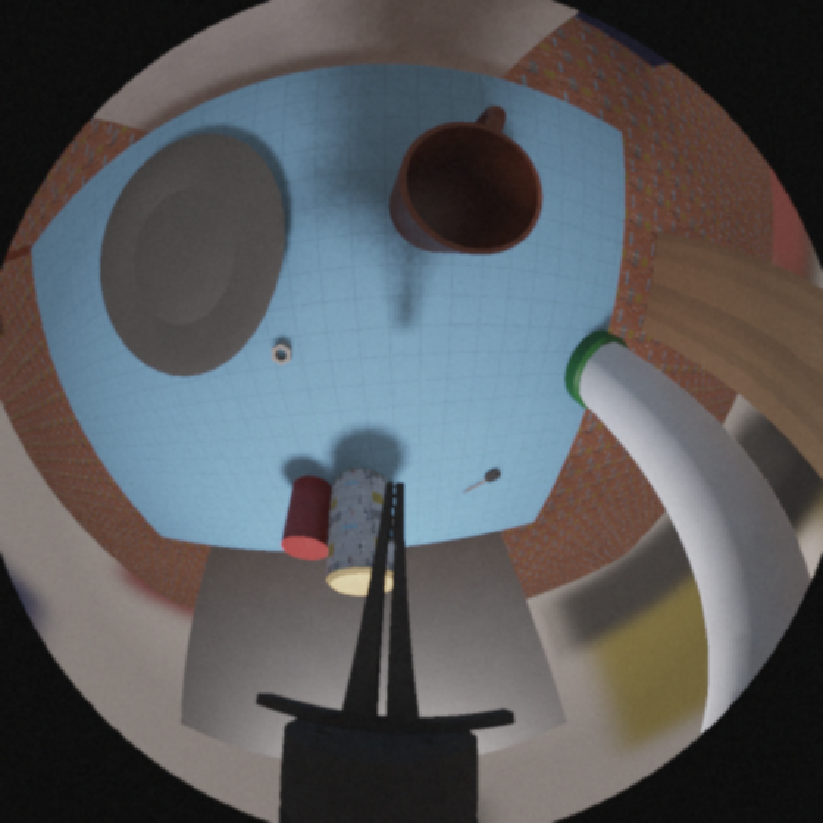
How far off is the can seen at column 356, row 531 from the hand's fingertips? 0.094m
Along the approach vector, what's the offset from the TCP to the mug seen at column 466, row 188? 0.114m
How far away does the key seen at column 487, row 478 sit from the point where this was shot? 0.321m
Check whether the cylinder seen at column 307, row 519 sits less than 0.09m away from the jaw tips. No
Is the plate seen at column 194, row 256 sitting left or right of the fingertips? Left
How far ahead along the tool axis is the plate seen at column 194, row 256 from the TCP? 0.081m
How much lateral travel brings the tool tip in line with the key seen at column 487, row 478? 0.102m right
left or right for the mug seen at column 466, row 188 Right
